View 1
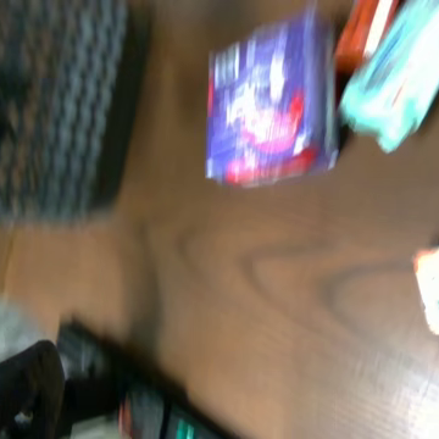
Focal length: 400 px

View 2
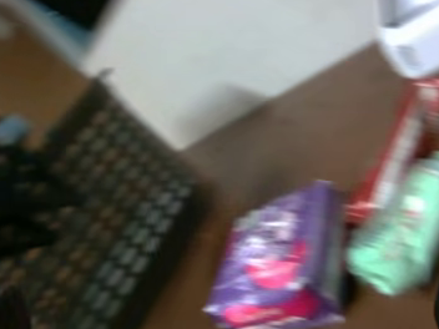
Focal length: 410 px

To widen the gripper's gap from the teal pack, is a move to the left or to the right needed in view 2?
Left.

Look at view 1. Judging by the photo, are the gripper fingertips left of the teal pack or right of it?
Left.

